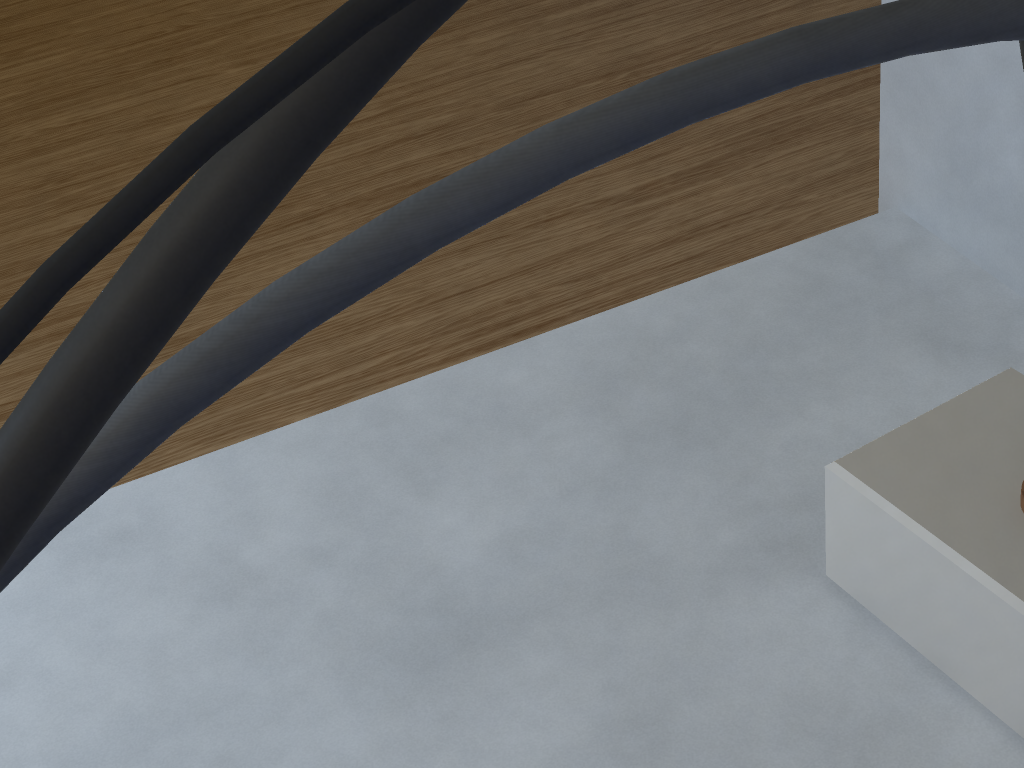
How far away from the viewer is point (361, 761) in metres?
0.444

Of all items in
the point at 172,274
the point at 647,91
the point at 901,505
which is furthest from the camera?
the point at 901,505

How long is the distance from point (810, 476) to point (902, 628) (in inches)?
3.13

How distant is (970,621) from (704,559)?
97mm

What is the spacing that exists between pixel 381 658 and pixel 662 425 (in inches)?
5.42

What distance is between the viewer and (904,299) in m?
0.592

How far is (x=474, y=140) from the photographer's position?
7.232ft

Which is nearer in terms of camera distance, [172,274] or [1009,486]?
[172,274]

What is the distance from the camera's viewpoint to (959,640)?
0.427 meters

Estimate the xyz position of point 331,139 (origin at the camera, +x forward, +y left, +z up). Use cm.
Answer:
(21.8, 2.5, 3.4)

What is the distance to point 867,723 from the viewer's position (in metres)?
0.432

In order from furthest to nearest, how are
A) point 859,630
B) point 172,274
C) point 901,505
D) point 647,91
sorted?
point 859,630
point 901,505
point 647,91
point 172,274

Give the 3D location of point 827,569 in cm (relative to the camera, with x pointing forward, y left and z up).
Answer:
(47.5, -9.6, -5.7)

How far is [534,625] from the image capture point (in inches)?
18.86

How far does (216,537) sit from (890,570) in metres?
0.227

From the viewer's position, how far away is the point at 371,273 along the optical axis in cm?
25.5

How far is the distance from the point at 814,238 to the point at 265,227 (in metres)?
1.523

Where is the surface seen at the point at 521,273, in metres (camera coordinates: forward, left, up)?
(1.907, -0.012, 0.136)

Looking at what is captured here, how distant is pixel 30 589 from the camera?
523 millimetres

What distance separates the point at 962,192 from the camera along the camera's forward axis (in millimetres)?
597

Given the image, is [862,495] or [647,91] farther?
[862,495]

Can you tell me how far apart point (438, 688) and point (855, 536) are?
131mm
